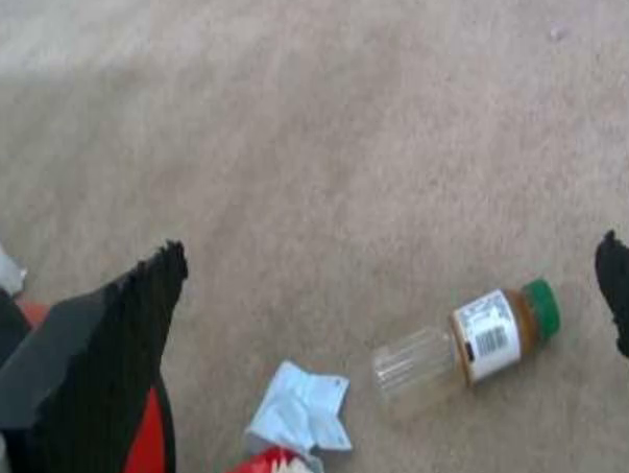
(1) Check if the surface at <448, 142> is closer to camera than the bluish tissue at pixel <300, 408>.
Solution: no
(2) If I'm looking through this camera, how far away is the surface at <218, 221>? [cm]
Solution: 73.9 centimeters
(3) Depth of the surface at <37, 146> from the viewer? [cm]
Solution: 111.2 centimeters
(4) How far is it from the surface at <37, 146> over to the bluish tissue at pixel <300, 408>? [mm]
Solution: 892 millimeters
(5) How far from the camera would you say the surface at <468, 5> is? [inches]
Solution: 32.3 inches
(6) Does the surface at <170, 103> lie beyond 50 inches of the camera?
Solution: no
